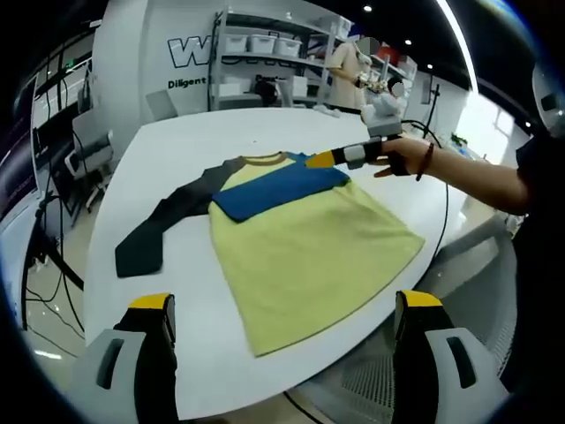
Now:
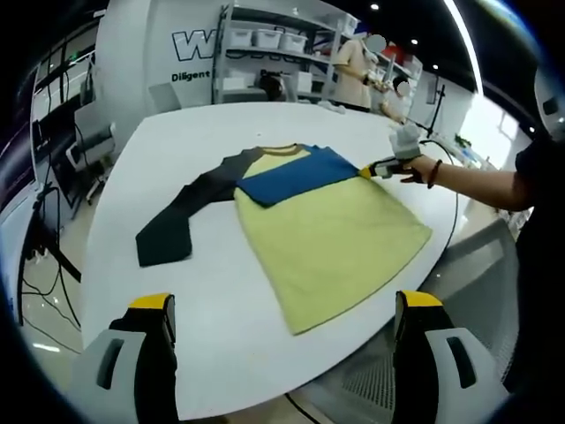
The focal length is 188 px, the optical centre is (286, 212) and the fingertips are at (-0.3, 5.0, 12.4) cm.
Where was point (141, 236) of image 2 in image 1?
[120, 248]
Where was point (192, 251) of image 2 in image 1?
[163, 265]
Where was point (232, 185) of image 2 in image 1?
[208, 198]
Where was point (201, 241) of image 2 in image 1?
[173, 256]
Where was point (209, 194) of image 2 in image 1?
[185, 208]
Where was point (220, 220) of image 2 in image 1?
[193, 235]
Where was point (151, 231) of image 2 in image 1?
[128, 244]
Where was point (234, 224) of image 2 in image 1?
[205, 239]
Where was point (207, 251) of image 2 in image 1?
[177, 266]
